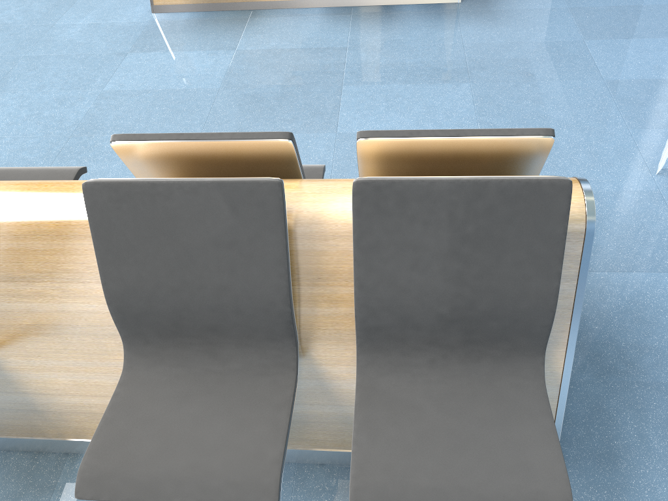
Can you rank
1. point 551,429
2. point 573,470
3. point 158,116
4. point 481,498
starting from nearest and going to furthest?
1. point 481,498
2. point 551,429
3. point 573,470
4. point 158,116

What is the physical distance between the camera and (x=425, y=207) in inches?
52.4

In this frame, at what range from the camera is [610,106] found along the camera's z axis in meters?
3.06

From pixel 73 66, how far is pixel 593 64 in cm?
326

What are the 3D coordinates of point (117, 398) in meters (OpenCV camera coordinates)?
(-0.58, 0.39, 1.55)

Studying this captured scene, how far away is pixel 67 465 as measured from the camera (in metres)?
1.83

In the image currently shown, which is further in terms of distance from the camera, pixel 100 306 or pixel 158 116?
pixel 158 116

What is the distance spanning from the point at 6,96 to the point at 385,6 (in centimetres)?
259

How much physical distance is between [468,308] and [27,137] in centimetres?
282

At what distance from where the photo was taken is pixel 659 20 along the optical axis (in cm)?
372

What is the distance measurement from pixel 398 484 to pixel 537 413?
399 millimetres

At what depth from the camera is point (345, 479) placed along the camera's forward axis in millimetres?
1744

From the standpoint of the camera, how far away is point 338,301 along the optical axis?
60.3 inches

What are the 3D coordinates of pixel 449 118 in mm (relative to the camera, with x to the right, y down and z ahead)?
(614, -704, 3083)

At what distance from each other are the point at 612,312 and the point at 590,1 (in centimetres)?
280

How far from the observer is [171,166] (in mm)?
1616

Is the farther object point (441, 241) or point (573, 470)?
point (573, 470)

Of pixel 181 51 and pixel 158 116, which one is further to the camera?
pixel 181 51

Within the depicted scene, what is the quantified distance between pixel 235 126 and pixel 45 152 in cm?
102

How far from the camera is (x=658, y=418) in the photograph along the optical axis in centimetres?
182

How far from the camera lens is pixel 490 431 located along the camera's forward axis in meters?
1.40

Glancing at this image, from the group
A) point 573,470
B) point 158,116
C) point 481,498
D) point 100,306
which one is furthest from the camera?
point 158,116

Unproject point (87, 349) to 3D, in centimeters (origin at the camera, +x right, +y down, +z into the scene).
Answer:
(-71, 29, 168)
